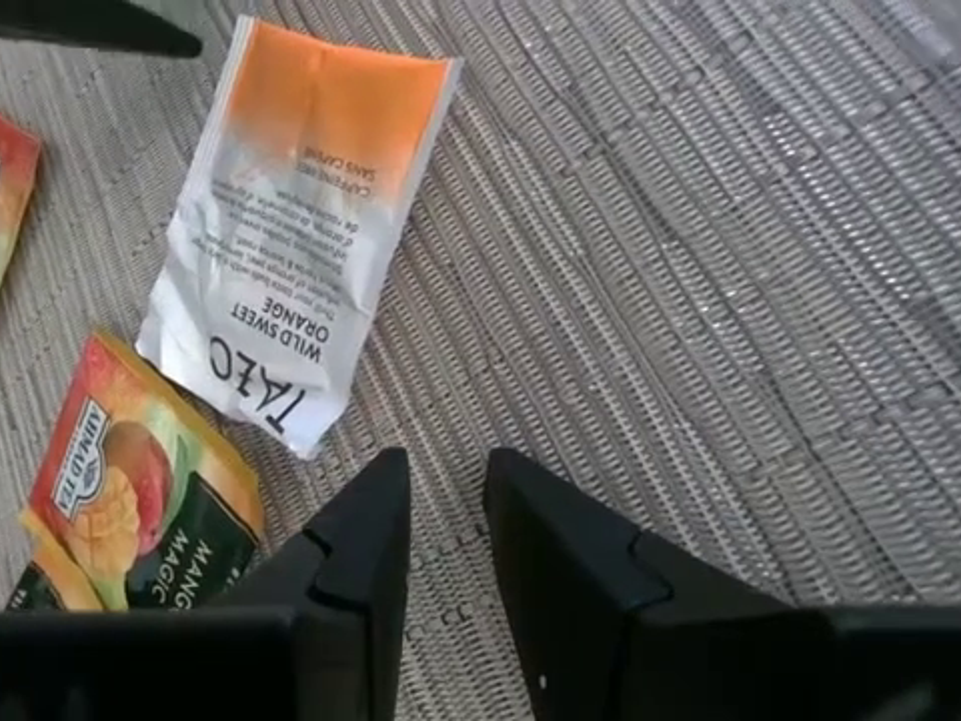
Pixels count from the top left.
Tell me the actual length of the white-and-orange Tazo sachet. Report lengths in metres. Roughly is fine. 0.08
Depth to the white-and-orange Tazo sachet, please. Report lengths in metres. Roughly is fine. 0.13
